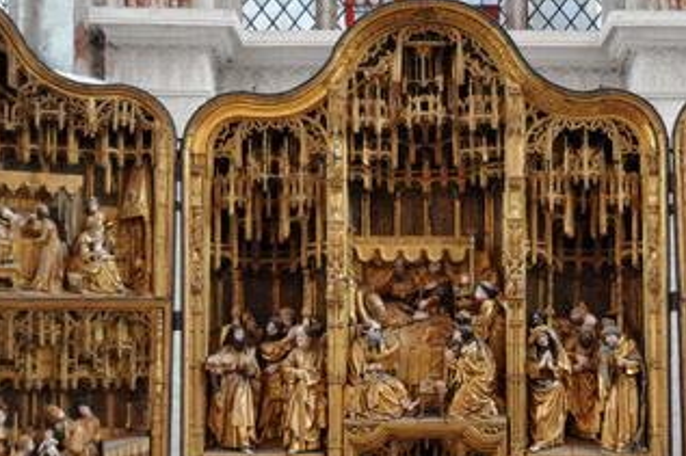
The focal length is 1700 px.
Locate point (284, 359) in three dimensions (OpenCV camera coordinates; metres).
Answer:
(-0.48, 1.09, 14.05)

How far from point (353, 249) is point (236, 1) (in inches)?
212

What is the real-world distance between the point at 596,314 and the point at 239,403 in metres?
3.19

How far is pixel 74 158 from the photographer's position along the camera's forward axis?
13.9 metres

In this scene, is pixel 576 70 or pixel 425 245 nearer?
pixel 425 245

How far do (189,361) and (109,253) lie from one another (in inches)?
42.8

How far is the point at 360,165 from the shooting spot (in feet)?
47.5

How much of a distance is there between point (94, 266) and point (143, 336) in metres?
0.68

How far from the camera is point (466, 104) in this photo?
1428cm

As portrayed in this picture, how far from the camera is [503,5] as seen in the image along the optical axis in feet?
61.8

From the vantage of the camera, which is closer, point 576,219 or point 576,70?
point 576,219

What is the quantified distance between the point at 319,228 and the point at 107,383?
2.19 meters

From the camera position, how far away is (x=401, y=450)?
1416 centimetres

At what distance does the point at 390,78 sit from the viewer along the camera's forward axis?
14297mm

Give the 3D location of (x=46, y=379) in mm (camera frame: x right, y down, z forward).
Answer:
(-2360, 1208, 13596)

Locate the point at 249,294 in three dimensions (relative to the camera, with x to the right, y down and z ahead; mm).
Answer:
(-805, 582, 14728)

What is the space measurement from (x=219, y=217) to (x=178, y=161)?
63 centimetres

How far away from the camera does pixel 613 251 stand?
14.4 metres

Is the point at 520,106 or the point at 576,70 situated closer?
the point at 520,106

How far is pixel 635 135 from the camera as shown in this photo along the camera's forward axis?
553 inches

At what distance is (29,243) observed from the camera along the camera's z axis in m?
13.7
